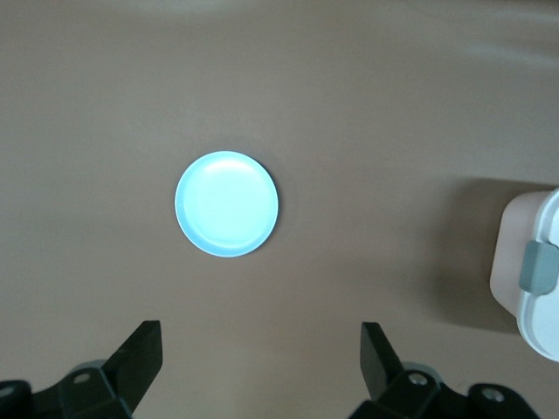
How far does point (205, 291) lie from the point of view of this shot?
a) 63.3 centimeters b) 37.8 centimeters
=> a)
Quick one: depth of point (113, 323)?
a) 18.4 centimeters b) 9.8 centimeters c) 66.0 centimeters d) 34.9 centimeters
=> c)
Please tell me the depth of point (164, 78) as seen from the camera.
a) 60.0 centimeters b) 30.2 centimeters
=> a)
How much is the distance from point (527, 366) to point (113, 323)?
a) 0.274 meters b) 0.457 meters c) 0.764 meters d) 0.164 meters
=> c)
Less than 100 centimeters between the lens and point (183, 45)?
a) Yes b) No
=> a)
